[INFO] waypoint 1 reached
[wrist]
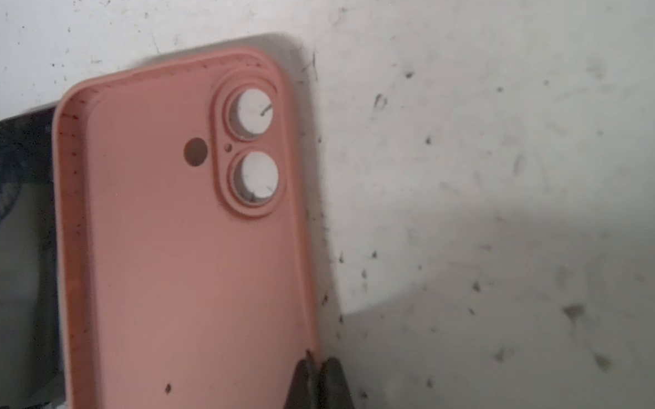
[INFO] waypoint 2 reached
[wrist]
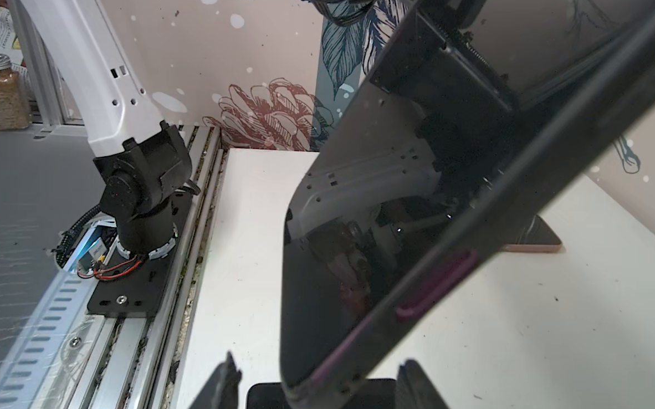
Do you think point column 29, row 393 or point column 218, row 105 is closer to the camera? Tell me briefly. Point column 29, row 393 is the nearer one.
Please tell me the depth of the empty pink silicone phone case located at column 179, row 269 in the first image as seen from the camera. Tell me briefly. It's roughly 0.11 meters from the lens.
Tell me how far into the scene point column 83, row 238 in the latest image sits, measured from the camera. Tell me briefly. 0.47 meters.
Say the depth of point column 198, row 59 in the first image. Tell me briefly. It's roughly 0.11 meters from the lens.
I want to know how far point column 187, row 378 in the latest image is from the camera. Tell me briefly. Roughly 0.37 meters from the viewpoint.
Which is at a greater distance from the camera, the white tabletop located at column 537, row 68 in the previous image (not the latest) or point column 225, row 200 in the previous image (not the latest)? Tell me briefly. Point column 225, row 200 in the previous image (not the latest).
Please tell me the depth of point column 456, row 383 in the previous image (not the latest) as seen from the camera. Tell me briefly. 0.09 meters from the camera.
